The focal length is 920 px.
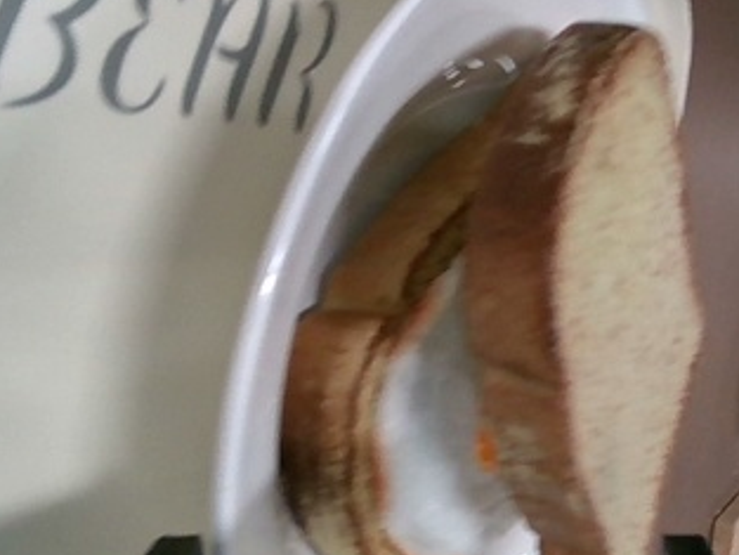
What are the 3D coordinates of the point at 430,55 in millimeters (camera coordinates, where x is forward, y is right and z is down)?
(197, 14, -48)

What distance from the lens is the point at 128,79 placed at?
0.537 ft

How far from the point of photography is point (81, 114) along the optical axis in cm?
15.7

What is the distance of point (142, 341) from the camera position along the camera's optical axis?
17.8cm

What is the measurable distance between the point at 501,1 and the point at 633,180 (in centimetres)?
5.3

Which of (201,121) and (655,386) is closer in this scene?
(201,121)

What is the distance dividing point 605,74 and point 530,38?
0.183 ft

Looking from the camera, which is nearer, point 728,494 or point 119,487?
point 119,487

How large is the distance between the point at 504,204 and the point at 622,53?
47mm

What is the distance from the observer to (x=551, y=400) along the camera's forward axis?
0.177 m

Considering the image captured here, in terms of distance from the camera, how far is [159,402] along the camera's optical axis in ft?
0.604

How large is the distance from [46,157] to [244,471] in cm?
6.1

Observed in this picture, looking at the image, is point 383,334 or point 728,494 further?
point 728,494

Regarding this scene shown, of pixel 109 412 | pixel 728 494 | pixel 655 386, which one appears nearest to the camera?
pixel 109 412

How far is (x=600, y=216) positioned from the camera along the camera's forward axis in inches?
7.31

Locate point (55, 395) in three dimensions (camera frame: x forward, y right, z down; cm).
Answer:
(16.5, -5.3, 2.0)

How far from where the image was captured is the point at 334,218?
0.203 metres

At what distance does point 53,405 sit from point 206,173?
5.0 cm

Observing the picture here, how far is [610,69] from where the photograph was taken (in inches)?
7.23

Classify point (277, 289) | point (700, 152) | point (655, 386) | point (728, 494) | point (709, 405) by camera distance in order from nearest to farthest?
point (277, 289)
point (655, 386)
point (700, 152)
point (709, 405)
point (728, 494)

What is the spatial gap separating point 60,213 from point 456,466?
10.7cm

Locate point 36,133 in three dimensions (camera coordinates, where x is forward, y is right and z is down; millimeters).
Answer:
(152, -52, -23)

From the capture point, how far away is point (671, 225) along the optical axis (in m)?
0.238
